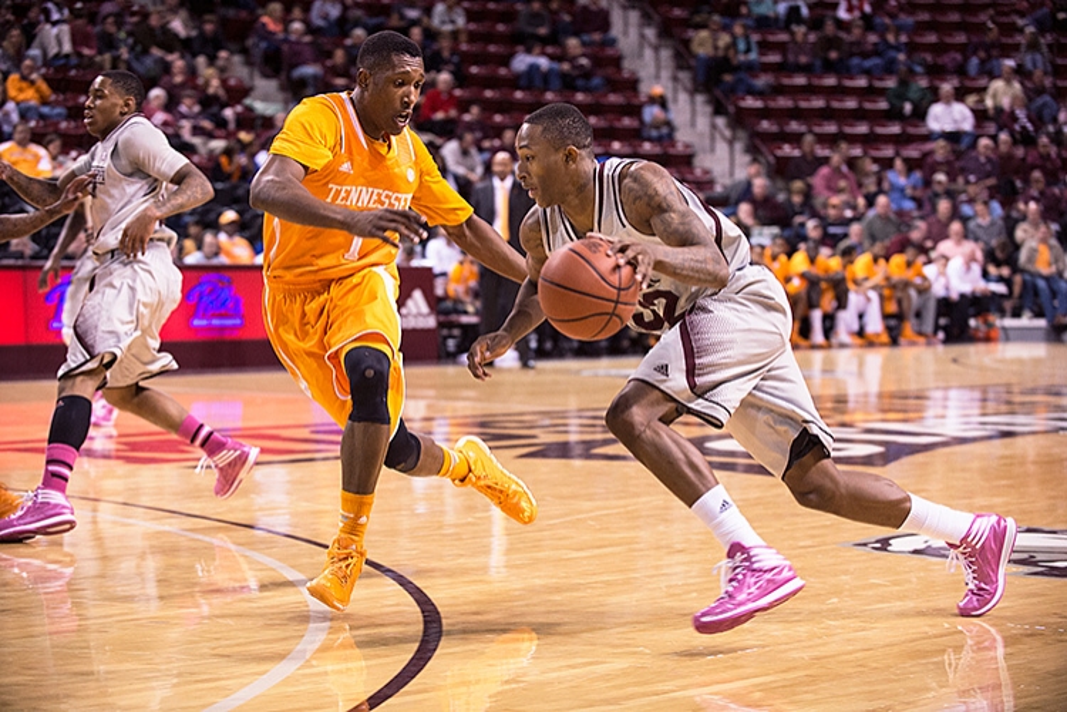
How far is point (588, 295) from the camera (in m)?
3.643
